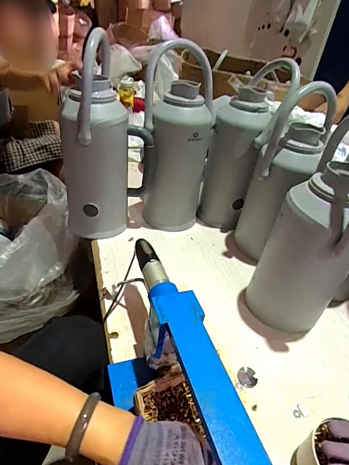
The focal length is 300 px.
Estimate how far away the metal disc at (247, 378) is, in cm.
55.5
